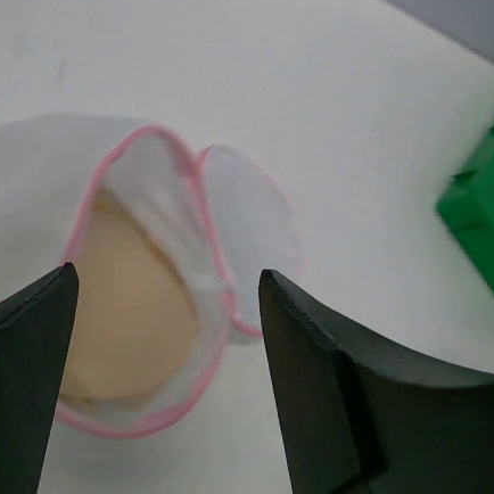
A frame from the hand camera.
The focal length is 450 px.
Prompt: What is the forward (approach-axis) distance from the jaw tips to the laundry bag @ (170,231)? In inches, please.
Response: I'd say 4.2 in.

